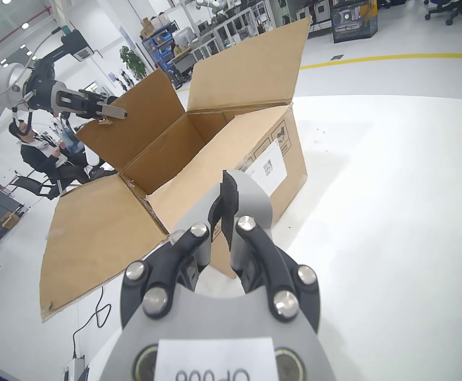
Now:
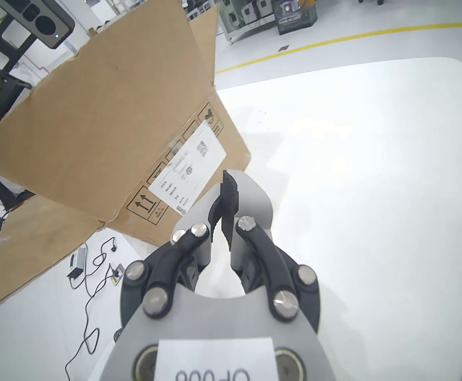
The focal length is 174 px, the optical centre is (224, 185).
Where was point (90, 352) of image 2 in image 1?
[99, 325]
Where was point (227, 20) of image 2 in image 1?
[280, 22]
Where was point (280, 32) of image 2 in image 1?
[335, 40]
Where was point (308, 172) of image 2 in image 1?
[374, 212]
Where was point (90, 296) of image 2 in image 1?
hidden
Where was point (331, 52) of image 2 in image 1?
[390, 68]
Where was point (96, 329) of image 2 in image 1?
[109, 305]
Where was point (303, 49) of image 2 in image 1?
[358, 61]
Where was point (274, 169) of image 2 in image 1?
[332, 199]
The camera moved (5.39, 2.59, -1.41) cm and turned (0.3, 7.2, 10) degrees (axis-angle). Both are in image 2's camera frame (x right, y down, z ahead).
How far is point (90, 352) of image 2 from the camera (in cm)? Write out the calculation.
In image 1: (99, 325)
Lens distortion: too large to triangulate
Depth by eye ≈ 95.8 cm
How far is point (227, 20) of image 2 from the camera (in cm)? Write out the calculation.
In image 1: (280, 22)
Lens distortion: too large to triangulate
Depth by eye ≈ 301.9 cm
